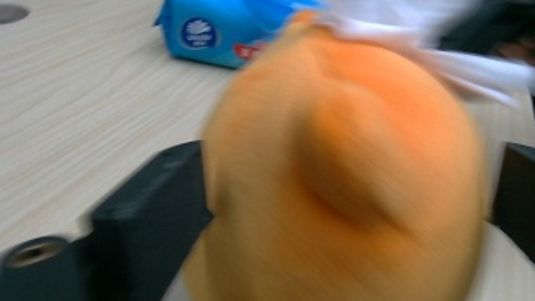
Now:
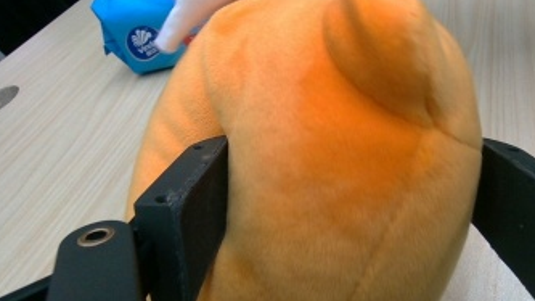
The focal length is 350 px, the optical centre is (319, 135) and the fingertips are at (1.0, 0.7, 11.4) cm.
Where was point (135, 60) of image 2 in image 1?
[179, 43]
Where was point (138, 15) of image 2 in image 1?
[208, 9]
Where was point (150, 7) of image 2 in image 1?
[222, 8]
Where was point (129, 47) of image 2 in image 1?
[181, 30]
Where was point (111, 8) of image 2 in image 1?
out of view
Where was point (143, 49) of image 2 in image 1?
[193, 38]
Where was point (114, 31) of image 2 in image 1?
[176, 11]
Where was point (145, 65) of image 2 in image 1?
[185, 51]
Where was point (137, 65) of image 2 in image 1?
[177, 47]
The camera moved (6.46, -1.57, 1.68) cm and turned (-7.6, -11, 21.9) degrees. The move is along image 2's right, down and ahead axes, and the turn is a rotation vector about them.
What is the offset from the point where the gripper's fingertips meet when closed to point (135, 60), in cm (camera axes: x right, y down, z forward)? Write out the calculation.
Match in image 1: (179, 43)
Lens distortion: small
With the camera's turn undone = (179, 43) rotated by (7.6, 11, -21.9) degrees = (216, 46)
Parallax in x = 216 − 135 = 81 px
Pixels from centre = 216 − 319 = -103 px
Depth = (focal length × move right − pixels from centre × move ahead) ÷ parallax = (350 × 6.46 − (-103) × 1.68) ÷ 81 = (2261 − (-173.04)) ÷ 81 = 2434.04 ÷ 81 = 30.0 cm
Right of the camera = (x − centre x) × depth ÷ focal length = (135 − 319) × 30.0 ÷ 350 = -15.8 cm
Down from the camera = (y − centre y) × depth ÷ focal length = (60 − 135) × 30.0 ÷ 350 = -6.4 cm
Offset = (right, down, depth) − fingertips = (-15.8, -6.4, 30.0) − (1.0, 0.7, 11.4) = (-16.8, -7.1, 18.6) cm
Between the fingers? no
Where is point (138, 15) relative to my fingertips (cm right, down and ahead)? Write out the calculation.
Match in image 1: (208, 9)
Lens distortion: small
With the camera's turn undone = (208, 9) rotated by (7.6, 11, -21.9) degrees = (227, 2)
Parallax in x = 227 − 138 = 89 px
Pixels from centre = 227 − 319 = -92 px
Depth = (focal length × move right − pixels from centre × move ahead) ÷ parallax = (350 × 6.46 − (-92) × 1.68) ÷ 89 = (2261 − (-154.56)) ÷ 89 = 2415.56 ÷ 89 = 27.1 cm
Right of the camera ≈ -14.1 cm
Down from the camera ≈ -9.4 cm
Offset = (right, down, depth) − fingertips = (-14.1, -9.4, 27.1) − (1.0, 0.7, 11.4) = (-15.1, -10.1, 15.7) cm
Between the fingers? no
